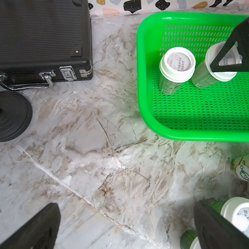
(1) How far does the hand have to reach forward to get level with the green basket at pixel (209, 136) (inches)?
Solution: 5.0
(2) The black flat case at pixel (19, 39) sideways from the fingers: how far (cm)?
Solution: left by 23.3
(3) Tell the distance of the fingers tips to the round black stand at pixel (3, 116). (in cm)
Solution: 33.8
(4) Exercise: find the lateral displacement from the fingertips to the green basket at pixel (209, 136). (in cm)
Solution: right by 13.0
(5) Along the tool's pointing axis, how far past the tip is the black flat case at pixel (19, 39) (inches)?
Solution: 11.6
